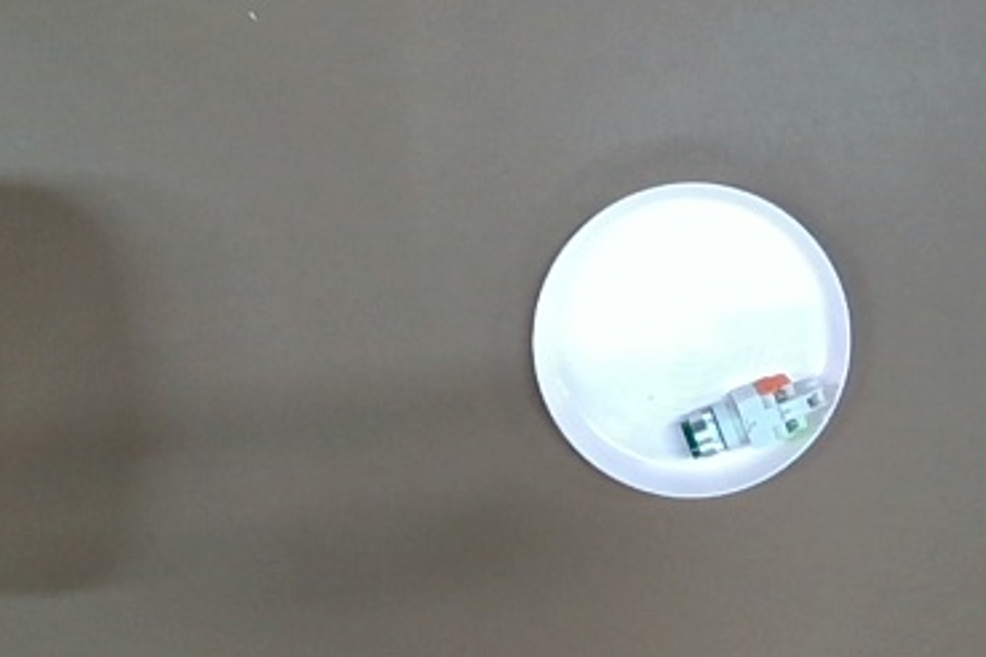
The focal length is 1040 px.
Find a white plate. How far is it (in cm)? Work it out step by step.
Position in the image: (690, 292)
Edges: (533, 340), (851, 340)
Apparent span = 851 − 533 = 318 px
Physical span ≈ 18.6 cm
Depth = focal length × physical span / apparent span = 1040 × 18.6 / 318 = 60.8 cm
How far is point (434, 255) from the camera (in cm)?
61.8
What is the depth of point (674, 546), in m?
0.633
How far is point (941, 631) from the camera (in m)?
0.636
